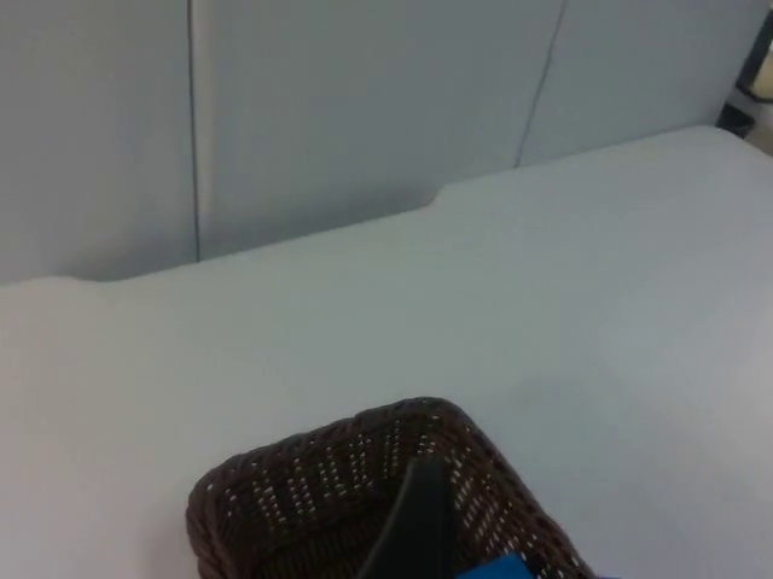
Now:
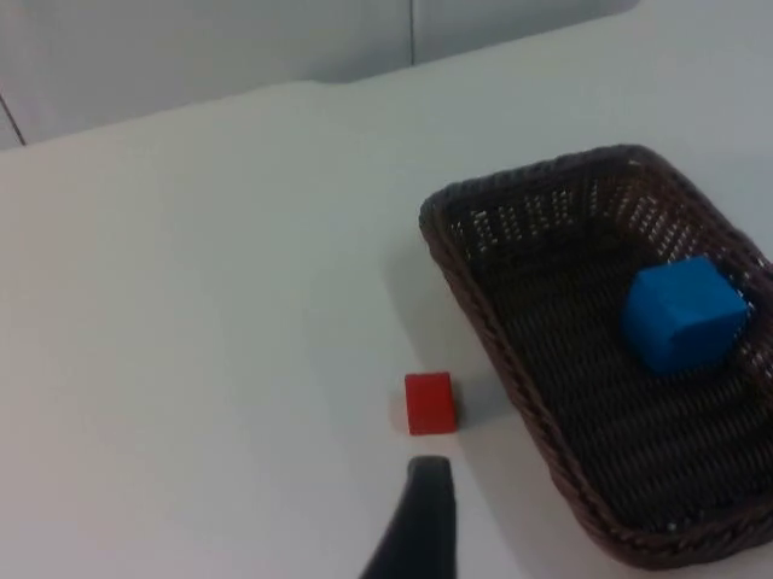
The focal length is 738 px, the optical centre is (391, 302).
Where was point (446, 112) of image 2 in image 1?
[232, 324]
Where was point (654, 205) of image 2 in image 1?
[458, 468]
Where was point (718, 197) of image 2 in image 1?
[520, 436]
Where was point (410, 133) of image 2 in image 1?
[188, 351]
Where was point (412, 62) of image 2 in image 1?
[197, 255]
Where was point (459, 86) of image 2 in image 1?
[248, 290]
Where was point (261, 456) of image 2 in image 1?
out of view
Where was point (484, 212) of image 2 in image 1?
[271, 488]
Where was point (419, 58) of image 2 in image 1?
[205, 252]
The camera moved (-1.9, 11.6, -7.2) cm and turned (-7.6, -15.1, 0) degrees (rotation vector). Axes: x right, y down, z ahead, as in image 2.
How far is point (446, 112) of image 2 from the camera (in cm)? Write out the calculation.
Same point in image 1: (232, 324)
Lens distortion: small
Without the rotation = (232, 324) rotated by (7.6, 15.1, 0) degrees = (429, 226)
Parallax in y = 226 − 112 = 114 px
Pixels from centre = 226 − 302 = -76 px
Depth = (focal length × move down − pixels from centre × move ahead) ÷ parallax = (738 × 11.6 − (-76) × (-7.2)) ÷ 114 = (8560.8 − 547.2) ÷ 114 = 8013.6 ÷ 114 = 70.3 cm
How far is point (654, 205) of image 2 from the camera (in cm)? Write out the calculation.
Same point in image 1: (458, 468)
Lens distortion: small
Without the rotation = (458, 468) rotated by (7.6, 15.1, 0) degrees = (660, 374)
Parallax in y = 374 − 205 = 169 px
Pixels from centre = 374 − 302 = 72 px
Depth = (focal length × move down − pixels from centre × move ahead) ÷ parallax = (738 × 11.6 − 72 × (-7.2)) ÷ 169 = (8560.8 − (-518.4)) ÷ 169 = 9079.2 ÷ 169 = 53.7 cm
